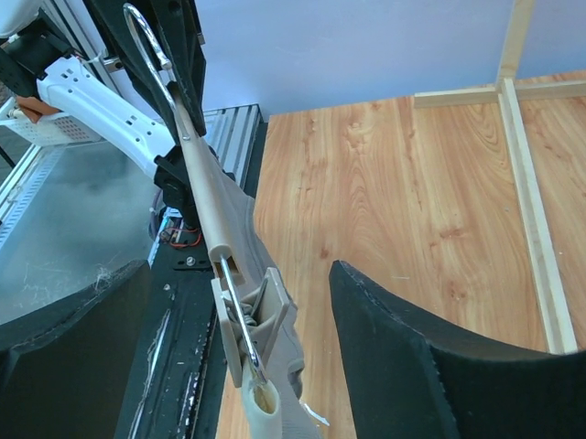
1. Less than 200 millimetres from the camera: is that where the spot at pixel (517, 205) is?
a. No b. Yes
a
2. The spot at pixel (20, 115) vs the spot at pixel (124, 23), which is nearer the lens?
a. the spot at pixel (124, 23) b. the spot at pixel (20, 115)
a
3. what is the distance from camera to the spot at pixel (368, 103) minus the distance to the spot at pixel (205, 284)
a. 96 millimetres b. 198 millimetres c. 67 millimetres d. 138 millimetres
b
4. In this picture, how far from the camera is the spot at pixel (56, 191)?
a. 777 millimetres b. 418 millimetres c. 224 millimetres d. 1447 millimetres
a
